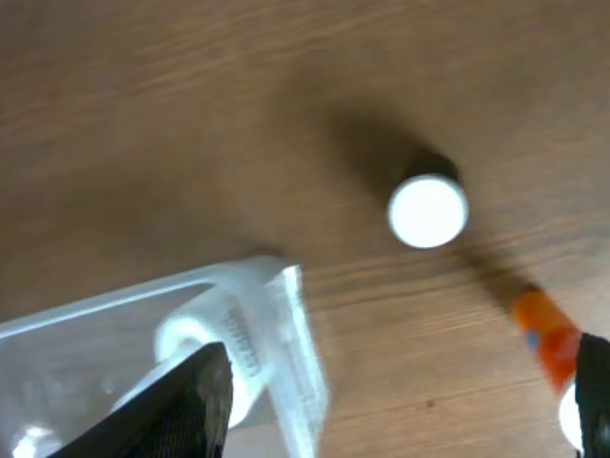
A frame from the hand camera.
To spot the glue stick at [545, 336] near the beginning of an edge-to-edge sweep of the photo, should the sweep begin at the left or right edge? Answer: right
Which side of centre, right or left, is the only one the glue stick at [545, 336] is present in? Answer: right
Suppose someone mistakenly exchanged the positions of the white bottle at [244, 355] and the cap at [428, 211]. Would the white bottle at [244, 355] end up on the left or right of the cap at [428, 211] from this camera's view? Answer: right
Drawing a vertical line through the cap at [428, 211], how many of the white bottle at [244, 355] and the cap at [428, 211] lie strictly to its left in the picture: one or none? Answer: one
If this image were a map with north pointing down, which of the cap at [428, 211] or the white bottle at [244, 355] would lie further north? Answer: the white bottle
